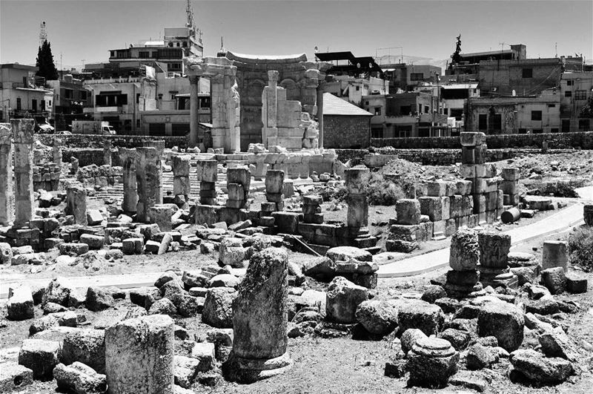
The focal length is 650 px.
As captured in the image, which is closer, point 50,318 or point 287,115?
point 50,318

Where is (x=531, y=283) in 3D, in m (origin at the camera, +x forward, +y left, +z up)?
(13.90, -5.00, -1.83)

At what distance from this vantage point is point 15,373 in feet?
27.3

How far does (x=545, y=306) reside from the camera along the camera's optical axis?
11.5 metres

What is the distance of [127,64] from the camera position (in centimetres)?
7669

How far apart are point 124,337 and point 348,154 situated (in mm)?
42689

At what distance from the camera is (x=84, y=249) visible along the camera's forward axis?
57.3 ft

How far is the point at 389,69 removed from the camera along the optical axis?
7875 centimetres

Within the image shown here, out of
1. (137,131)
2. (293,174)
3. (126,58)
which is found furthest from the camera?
(126,58)

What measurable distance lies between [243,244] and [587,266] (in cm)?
870

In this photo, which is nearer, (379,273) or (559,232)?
(379,273)

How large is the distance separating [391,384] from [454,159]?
39.9 meters

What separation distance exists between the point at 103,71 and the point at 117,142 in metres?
16.8

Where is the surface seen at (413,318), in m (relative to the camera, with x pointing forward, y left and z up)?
(10.03, -1.80, -1.87)

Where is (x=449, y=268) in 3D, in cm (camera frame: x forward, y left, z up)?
(1589, -373, -175)

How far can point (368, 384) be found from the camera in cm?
836

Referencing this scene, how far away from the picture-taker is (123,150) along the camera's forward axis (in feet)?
78.0

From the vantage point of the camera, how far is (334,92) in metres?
63.9

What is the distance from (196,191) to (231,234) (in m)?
11.0

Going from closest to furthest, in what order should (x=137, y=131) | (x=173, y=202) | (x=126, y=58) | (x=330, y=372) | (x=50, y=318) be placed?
(x=330, y=372) < (x=50, y=318) < (x=173, y=202) < (x=137, y=131) < (x=126, y=58)

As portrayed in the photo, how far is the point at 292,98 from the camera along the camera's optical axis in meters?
41.1

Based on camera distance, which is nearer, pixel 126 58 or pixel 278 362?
pixel 278 362

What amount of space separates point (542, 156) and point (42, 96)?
4839 cm
